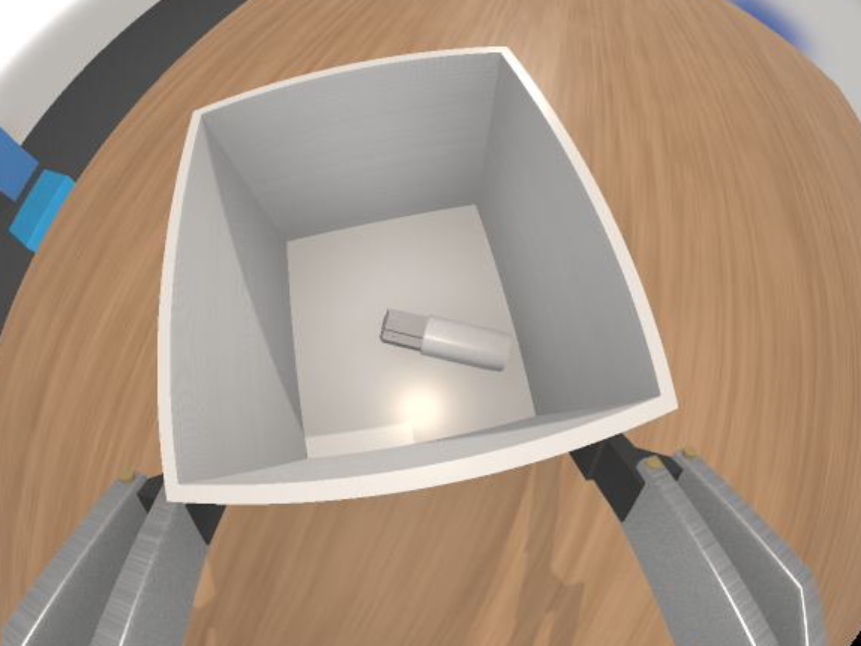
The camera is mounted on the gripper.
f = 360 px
<question>Please give the horizontal and the vertical move that line up the jaws with the bin seen at 366,236. (Unit: centimeters)</question>
<answer>1.6 cm to the left, 5.2 cm up</answer>
<question>The gripper must shift which way to line up with the plug seen at 447,339, left or right?</question>
<answer>right</answer>
<question>How far left/right, up/down and in/out from the fingertips is the point at 102,315? (Unit: centimeters)</question>
<answer>16.8 cm to the left, 1.5 cm up, 5.1 cm forward</answer>
<question>Are the gripper fingertips closer than 5.2 cm to the point at 399,96?</question>
<answer>no</answer>
<question>how far to the point at 404,227 from the fingertips
(Unit: centimeters)</question>
<answer>~7.8 cm</answer>
<question>how far ahead along the gripper direction is the plug seen at 447,339
(Unit: centimeters)</question>
<answer>~0.9 cm</answer>
<question>How far up or down in the gripper frame must the TCP shift to be aligned with the plug seen at 447,339? (Unit: centimeters)</question>
<answer>2.3 cm up</answer>
